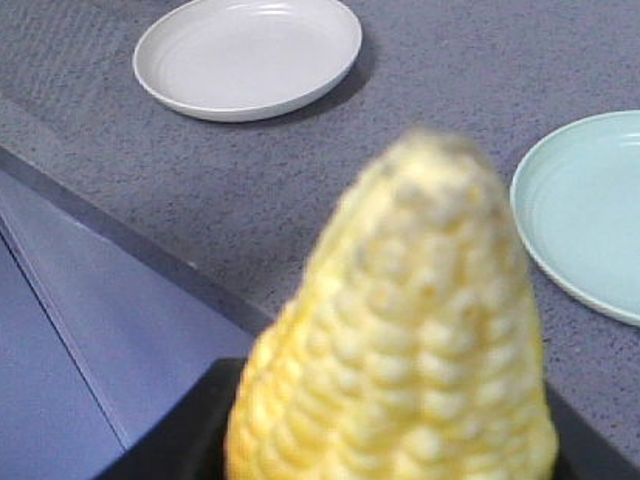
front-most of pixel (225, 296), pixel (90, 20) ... pixel (225, 296)
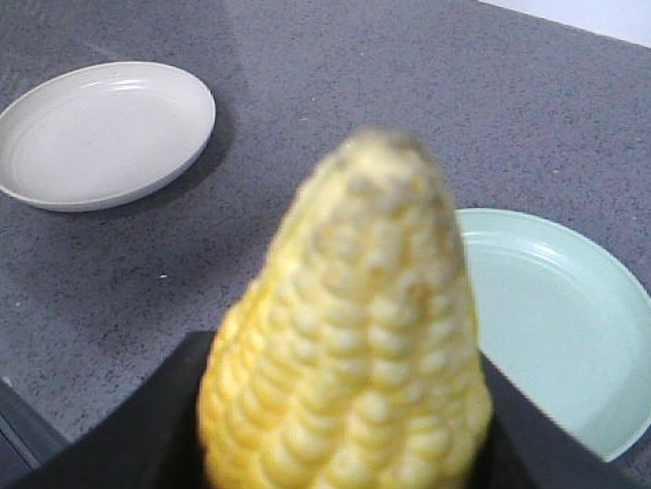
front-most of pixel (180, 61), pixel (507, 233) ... pixel (507, 233)
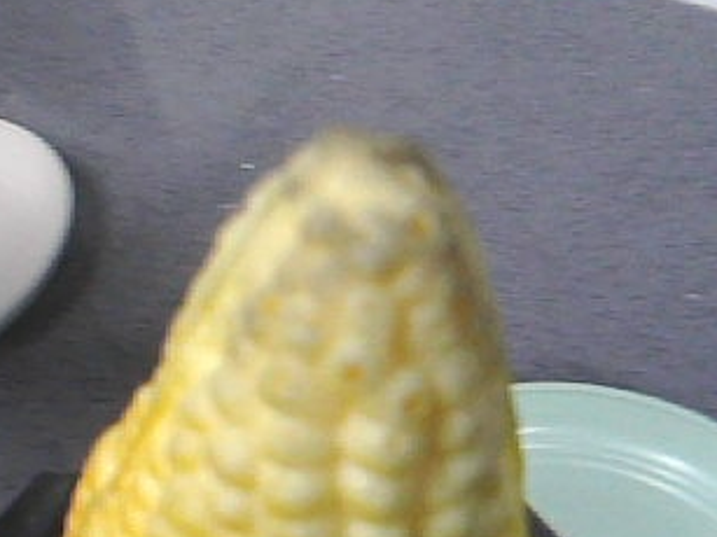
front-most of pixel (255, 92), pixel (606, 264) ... pixel (606, 264)
